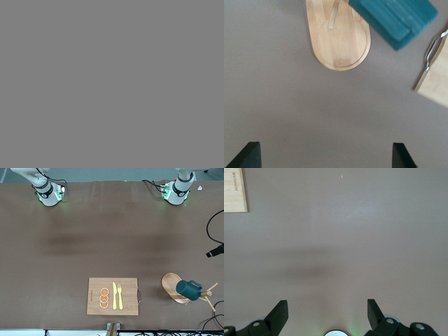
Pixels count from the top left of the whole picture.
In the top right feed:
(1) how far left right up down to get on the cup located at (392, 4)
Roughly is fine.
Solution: 7 centimetres to the right / 13 centimetres up.
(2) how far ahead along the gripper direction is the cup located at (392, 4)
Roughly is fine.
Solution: 11 centimetres.
